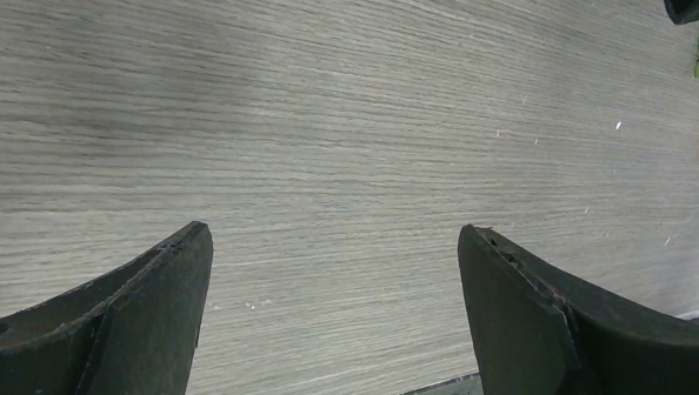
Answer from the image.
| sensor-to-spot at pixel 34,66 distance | 6 inches |
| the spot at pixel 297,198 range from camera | 9 inches |
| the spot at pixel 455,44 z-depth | 9 inches |
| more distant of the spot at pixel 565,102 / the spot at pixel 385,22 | The spot at pixel 565,102 |
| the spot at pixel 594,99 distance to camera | 12 inches |
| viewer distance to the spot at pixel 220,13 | 7 inches |
